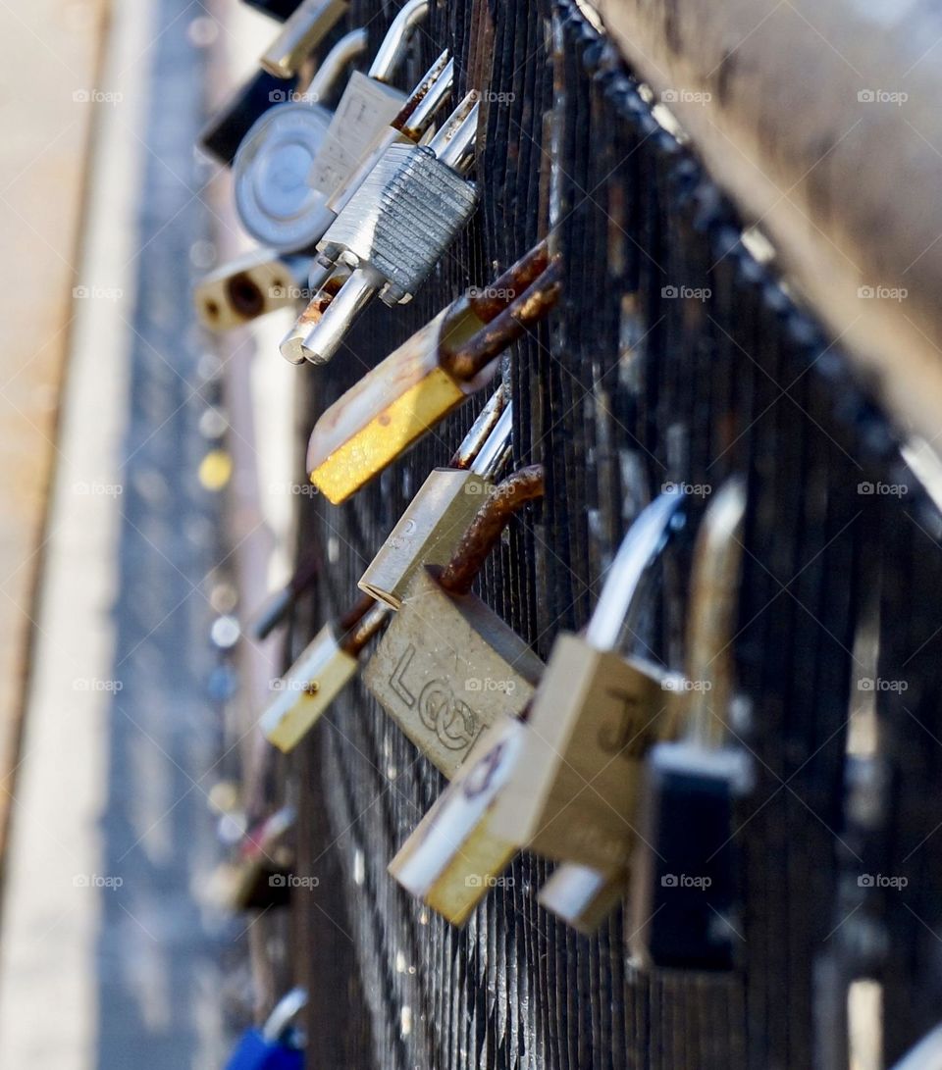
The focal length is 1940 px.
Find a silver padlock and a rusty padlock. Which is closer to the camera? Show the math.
Silver padlock: pixel (397, 225), depth ≈ 39.9 cm
Rusty padlock: pixel (456, 644), depth ≈ 35.2 cm
Compare the depths: 35.2 < 39.9
Closer: rusty padlock
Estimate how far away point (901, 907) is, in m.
0.25
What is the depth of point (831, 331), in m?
0.25
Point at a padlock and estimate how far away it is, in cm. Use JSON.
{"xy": [698, 775], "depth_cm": 27.0}
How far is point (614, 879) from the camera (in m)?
0.28
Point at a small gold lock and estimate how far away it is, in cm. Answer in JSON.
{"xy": [596, 721], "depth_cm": 26.8}
